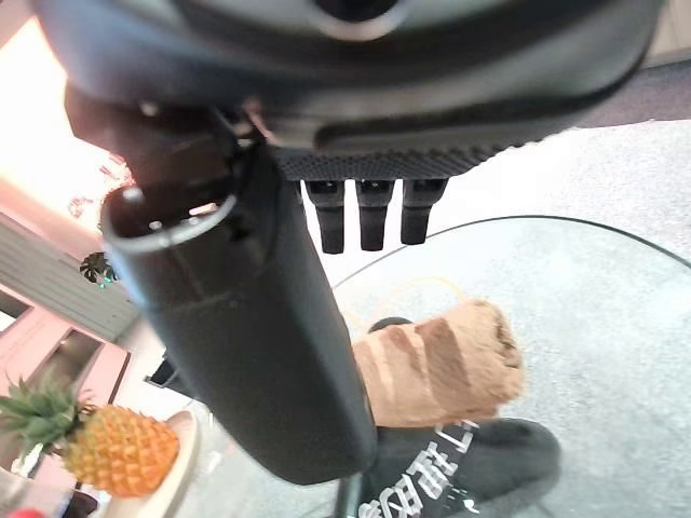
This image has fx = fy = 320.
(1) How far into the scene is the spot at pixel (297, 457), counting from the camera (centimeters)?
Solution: 9.5
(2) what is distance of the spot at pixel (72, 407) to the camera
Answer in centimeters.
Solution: 37.9
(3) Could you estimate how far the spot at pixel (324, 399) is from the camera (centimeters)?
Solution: 8.3
